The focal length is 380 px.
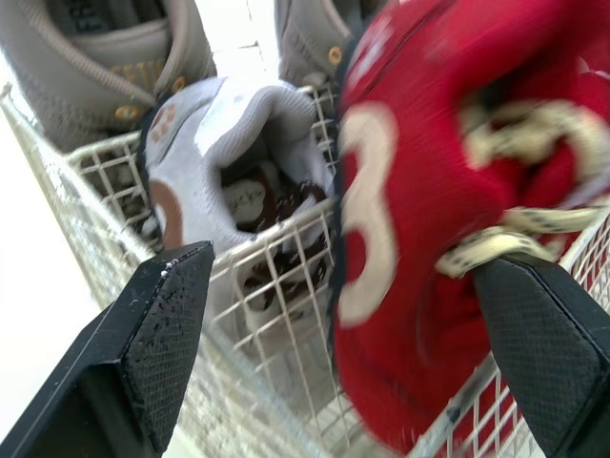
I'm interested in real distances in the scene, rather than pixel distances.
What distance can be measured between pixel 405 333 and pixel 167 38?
0.520 feet

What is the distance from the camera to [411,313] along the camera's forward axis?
102mm

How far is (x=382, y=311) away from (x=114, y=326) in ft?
0.226

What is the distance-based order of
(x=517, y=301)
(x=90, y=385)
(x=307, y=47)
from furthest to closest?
(x=307, y=47)
(x=517, y=301)
(x=90, y=385)

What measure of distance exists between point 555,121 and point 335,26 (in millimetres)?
163

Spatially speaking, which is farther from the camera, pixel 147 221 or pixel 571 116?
pixel 147 221

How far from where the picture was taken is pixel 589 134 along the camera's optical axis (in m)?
0.083

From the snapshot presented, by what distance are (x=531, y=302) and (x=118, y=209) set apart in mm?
175

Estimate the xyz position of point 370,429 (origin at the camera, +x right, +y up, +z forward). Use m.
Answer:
(0.021, -0.068, 0.125)

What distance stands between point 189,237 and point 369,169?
7.7cm

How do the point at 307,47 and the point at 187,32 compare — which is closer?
the point at 187,32

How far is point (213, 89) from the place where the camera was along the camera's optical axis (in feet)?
0.482

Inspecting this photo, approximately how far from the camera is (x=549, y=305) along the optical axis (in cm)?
6.9

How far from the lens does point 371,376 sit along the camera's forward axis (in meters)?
0.117

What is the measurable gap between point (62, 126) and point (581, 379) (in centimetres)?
19.6

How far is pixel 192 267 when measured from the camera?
8.5 centimetres

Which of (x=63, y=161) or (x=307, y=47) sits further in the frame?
(x=307, y=47)

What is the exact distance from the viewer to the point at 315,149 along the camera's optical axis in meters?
0.160

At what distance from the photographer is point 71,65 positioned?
0.486ft

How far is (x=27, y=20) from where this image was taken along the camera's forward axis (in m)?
0.138

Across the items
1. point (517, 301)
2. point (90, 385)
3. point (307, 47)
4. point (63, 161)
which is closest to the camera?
point (90, 385)

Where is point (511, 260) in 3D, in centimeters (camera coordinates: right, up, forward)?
(4.5, -0.7, 8.2)

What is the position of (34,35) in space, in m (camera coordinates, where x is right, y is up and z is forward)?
(-0.103, 0.072, 0.141)
